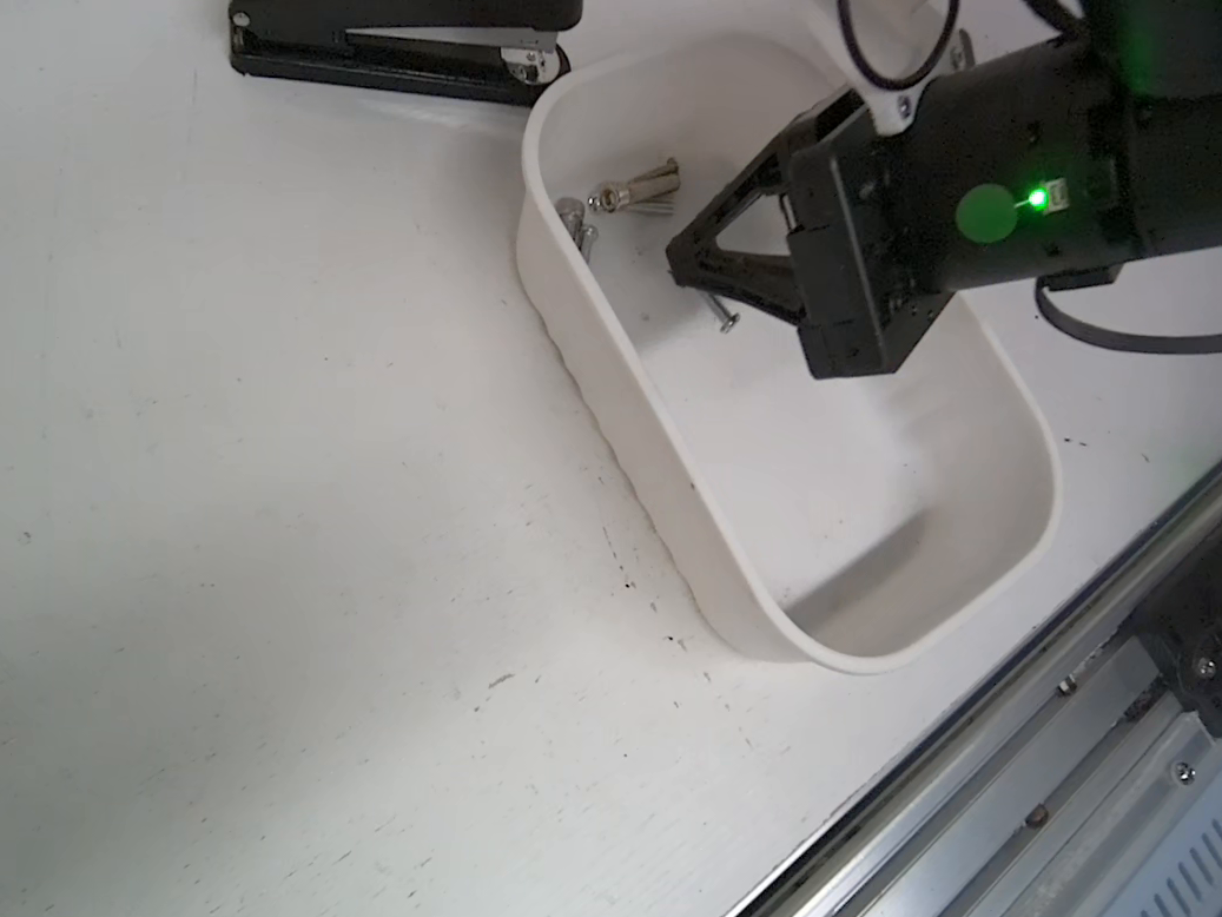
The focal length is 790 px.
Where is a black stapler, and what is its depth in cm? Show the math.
Pixel: (444, 15)
Edge pixels: (230, 17), (579, 17)
Size in pixels = 579 − 230 = 349 px
Actual size ≈ 14.6 cm
Depth = focal length × actual size / size in pixels = 790 × 14.6 / 349 = 33.0 cm
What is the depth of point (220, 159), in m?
0.328
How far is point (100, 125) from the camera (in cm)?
31.7
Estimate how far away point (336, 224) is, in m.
0.334
